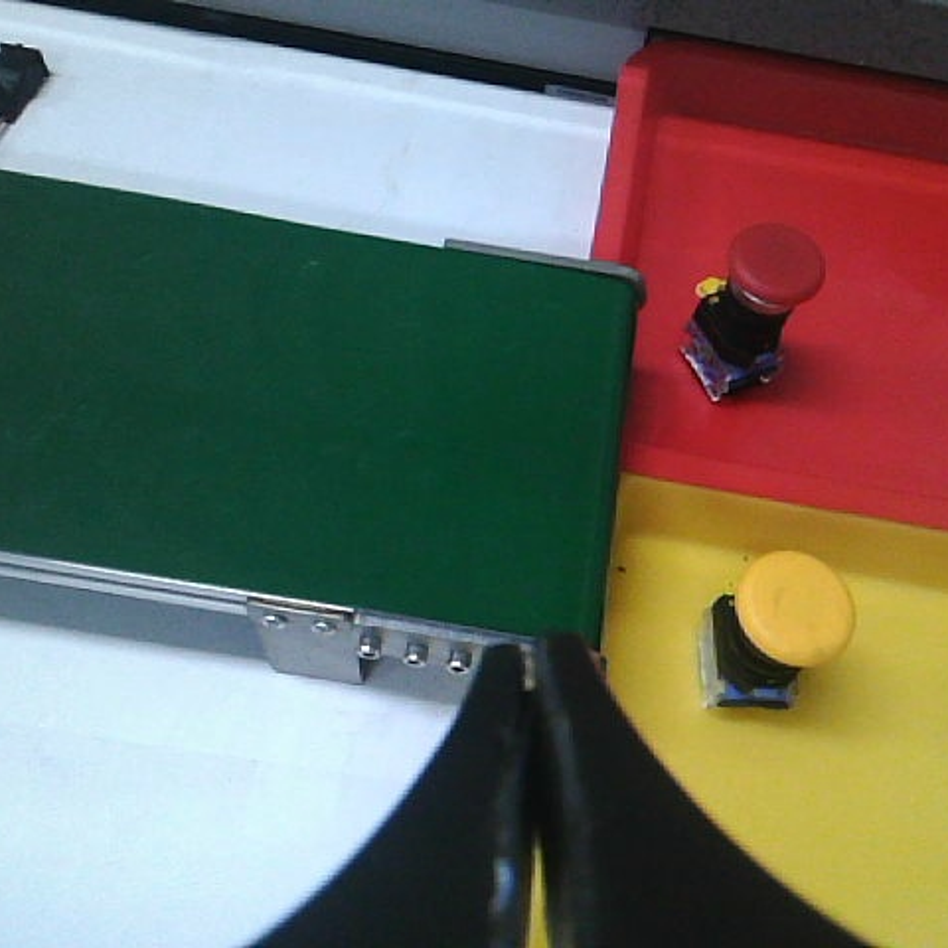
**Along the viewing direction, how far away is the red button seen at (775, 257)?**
Depth: 373 mm.

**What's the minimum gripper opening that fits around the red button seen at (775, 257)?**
Close to 36 mm.

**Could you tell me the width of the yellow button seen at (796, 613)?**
Looks like 37 mm.

